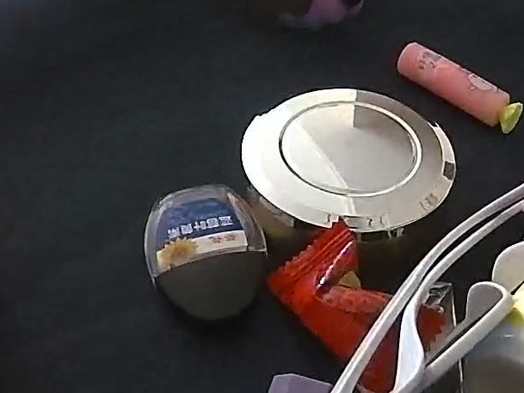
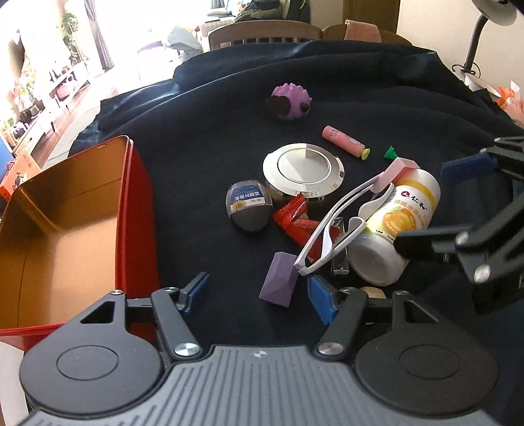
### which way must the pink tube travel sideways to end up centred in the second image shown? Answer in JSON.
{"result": "left"}

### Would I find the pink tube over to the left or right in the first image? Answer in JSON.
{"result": "right"}

